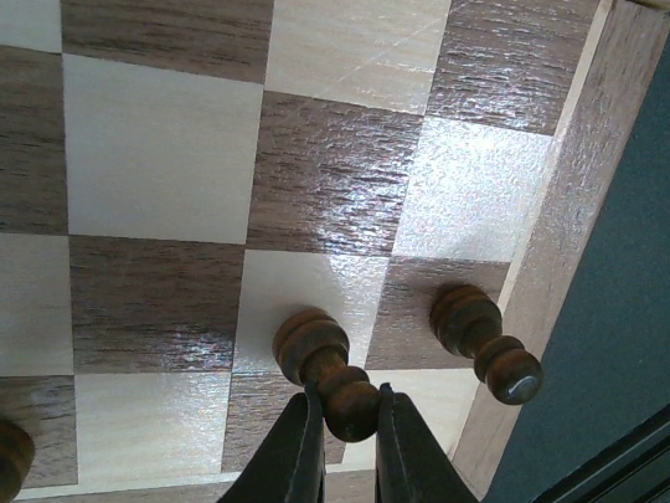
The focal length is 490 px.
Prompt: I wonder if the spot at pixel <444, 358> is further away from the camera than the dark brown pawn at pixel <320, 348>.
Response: yes

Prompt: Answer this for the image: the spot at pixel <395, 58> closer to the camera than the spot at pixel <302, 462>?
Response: no

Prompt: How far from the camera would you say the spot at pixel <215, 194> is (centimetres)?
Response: about 8.9 cm

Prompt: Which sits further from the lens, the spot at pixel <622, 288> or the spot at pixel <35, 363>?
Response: the spot at pixel <622, 288>

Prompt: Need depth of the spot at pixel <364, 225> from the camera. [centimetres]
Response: about 9.9 cm

